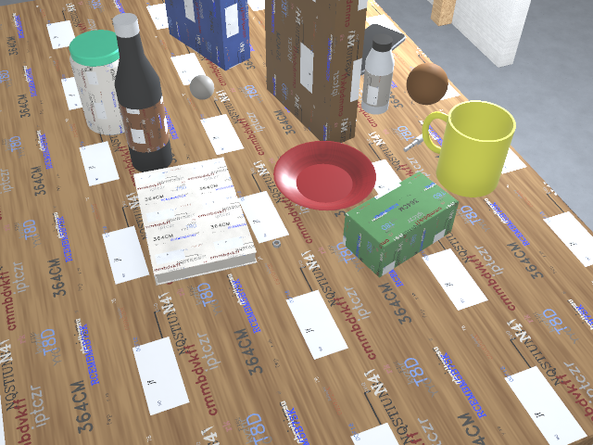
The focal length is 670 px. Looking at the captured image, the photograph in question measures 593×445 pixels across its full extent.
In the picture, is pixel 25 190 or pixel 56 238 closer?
pixel 56 238

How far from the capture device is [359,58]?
929mm

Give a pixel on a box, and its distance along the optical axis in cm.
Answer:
[398, 222], 82.9 cm

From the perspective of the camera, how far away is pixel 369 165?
0.961 metres

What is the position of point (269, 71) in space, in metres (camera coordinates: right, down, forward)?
(-0.044, -0.245, 1.084)

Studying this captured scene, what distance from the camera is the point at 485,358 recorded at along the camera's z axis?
76.6 cm

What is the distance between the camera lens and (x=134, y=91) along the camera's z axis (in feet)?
2.856

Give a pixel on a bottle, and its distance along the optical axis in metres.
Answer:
(140,99), 0.879 metres

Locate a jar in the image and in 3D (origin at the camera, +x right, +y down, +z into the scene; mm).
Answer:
(97, 79), at (-283, -204, 949)

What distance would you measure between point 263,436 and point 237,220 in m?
0.295

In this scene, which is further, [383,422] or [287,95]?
[287,95]

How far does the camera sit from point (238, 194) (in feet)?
3.103

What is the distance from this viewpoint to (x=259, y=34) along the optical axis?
123.5 cm

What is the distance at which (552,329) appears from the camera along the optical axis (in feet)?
2.605

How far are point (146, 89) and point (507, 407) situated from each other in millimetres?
587

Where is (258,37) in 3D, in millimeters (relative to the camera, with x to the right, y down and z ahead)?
(-69, -341, 1228)

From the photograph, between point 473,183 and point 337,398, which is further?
point 473,183

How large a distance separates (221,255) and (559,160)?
151.5cm

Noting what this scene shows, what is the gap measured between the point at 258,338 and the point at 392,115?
0.470 m

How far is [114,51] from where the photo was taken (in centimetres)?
94.0
